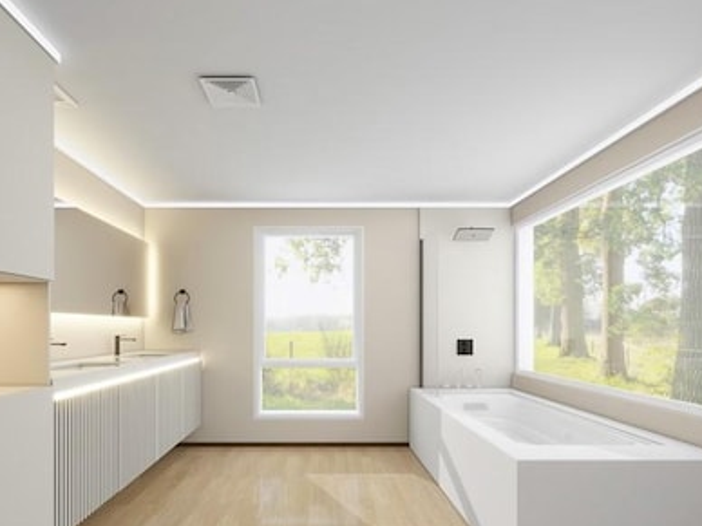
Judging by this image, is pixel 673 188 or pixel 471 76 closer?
pixel 471 76

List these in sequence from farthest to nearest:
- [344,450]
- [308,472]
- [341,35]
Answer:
1. [344,450]
2. [308,472]
3. [341,35]

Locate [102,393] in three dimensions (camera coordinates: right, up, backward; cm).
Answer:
(-149, -78, -308)

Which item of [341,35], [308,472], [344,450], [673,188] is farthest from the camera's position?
[344,450]

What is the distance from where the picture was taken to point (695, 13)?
7.77 ft

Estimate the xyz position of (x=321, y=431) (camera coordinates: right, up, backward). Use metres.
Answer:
(-0.31, -1.72, -5.32)

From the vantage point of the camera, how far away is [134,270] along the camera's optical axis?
16.2ft

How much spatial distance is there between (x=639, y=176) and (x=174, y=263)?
4061mm

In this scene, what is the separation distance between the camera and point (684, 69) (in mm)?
2835

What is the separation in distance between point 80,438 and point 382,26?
8.21ft

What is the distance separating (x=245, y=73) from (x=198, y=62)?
23 cm

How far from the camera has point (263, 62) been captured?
8.62 feet

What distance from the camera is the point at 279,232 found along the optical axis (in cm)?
562

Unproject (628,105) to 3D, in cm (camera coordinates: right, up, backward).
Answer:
(154, 86, -327)

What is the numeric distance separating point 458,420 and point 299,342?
7.74 ft

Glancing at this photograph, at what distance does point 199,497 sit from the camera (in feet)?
11.8

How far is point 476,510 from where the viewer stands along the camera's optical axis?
303 centimetres

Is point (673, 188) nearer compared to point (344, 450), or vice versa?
point (673, 188)

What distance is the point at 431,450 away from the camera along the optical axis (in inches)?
170

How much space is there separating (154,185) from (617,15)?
363 cm

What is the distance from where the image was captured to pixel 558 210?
4.78m

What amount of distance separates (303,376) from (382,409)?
0.88 metres

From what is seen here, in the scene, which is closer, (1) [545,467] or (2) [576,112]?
(1) [545,467]
